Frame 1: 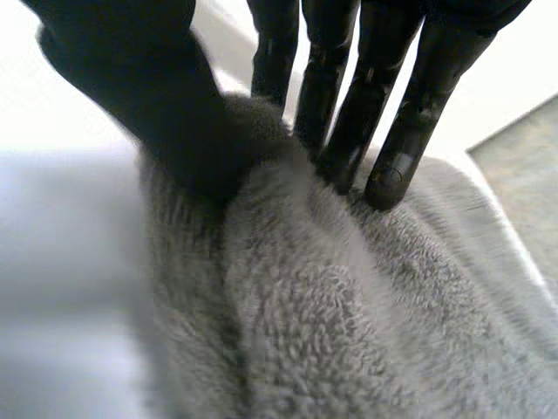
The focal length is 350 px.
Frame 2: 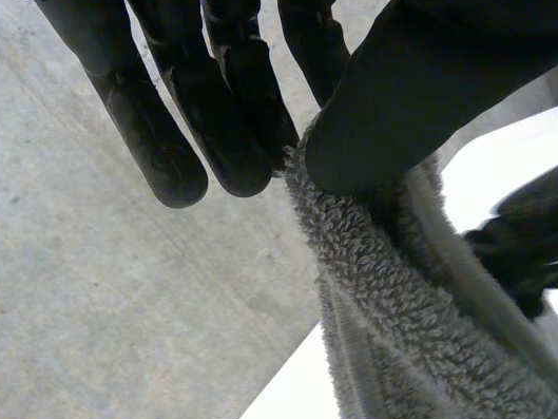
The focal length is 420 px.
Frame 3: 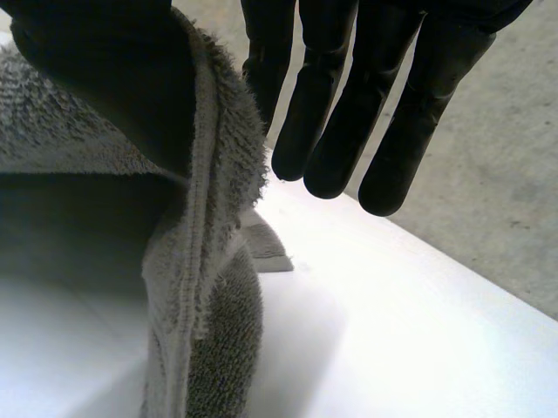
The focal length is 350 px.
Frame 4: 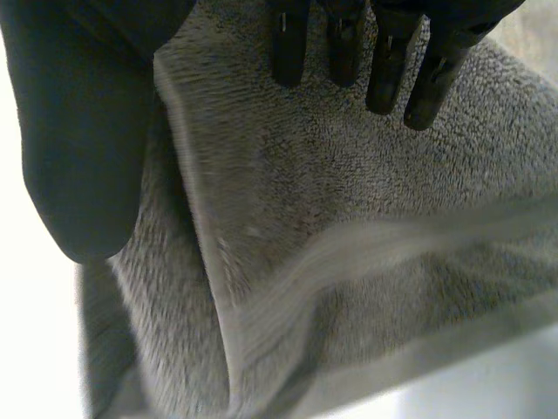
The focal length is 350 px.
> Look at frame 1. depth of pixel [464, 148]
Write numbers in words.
Thirty-two inches.
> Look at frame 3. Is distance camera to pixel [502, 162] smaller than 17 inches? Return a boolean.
False
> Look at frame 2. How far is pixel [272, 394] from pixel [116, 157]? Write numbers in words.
Eighteen inches.
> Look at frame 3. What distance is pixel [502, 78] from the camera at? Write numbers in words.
Twenty-one inches.
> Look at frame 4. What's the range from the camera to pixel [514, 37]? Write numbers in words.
Twenty-one inches.
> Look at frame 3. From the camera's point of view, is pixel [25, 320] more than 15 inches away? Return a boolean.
False
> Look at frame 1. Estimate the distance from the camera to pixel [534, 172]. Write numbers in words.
Twenty-seven inches.
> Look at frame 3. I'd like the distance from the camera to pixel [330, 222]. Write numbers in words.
Twenty inches.
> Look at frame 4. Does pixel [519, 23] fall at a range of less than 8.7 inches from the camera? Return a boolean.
False
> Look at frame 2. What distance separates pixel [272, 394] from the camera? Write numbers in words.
Twenty-six inches.
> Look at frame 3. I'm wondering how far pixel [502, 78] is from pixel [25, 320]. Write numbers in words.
Twenty-six inches.
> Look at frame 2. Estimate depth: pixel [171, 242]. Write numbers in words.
Twenty-seven inches.
